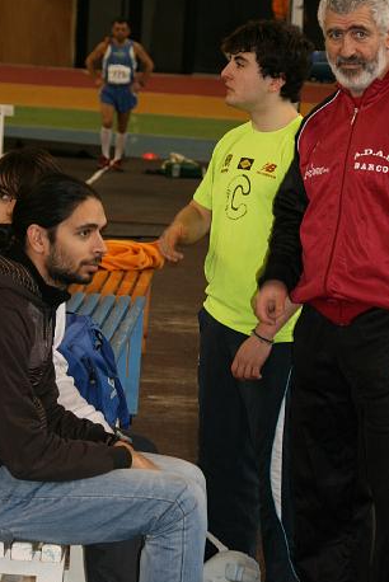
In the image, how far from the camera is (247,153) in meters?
4.66

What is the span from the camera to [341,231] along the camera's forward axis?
13.4 ft

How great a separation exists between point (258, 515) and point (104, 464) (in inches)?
51.0

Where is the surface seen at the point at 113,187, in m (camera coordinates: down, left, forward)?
(-1.20, 0.94, 17.51)

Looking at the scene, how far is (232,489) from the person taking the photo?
4867 millimetres

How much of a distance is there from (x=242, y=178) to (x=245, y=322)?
444 millimetres

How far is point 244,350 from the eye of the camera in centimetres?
446

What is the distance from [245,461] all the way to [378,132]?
1.32 m

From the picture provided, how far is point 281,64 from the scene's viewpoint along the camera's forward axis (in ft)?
15.2

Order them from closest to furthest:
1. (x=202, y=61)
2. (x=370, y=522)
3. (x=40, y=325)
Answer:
(x=40, y=325) → (x=370, y=522) → (x=202, y=61)

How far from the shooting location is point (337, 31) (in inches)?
158

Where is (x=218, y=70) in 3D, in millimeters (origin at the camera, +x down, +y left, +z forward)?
(-5218, -556, 35539)

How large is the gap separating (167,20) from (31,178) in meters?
31.7

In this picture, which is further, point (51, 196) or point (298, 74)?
point (298, 74)

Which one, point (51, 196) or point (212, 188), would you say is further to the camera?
point (212, 188)

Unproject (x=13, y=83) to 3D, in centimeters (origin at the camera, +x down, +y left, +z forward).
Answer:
(-421, 367, 3048)

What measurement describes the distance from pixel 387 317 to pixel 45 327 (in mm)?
935

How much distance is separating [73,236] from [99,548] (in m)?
0.86

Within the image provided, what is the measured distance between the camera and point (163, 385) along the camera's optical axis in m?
8.08

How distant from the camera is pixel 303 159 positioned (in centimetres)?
426

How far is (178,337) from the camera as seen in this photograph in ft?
30.8

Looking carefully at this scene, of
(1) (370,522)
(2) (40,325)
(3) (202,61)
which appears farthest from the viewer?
(3) (202,61)

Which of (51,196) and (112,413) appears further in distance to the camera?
(112,413)
